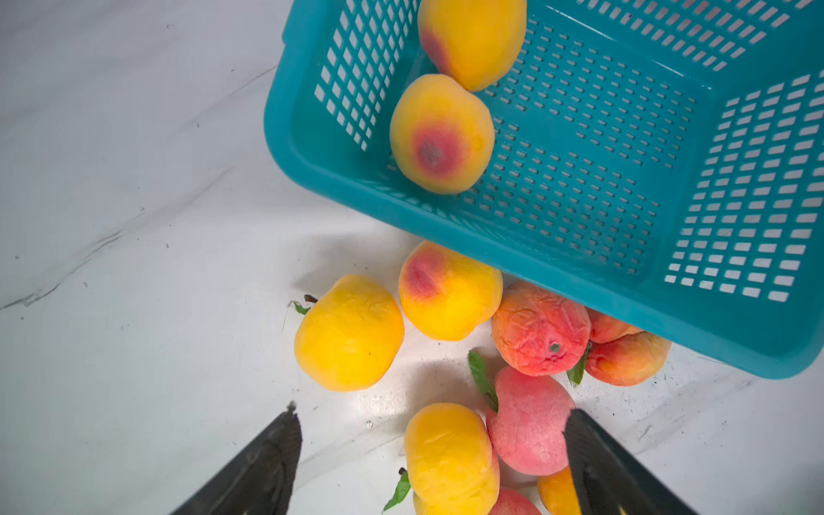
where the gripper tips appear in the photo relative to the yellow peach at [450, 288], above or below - below
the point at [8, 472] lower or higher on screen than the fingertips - lower
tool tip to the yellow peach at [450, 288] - 9.8 cm
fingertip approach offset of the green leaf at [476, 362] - 12.9 cm
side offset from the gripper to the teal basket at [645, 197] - right 20.5 cm
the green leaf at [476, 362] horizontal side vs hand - right
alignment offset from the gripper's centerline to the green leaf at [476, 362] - right 4.9 cm; down 10.7 cm
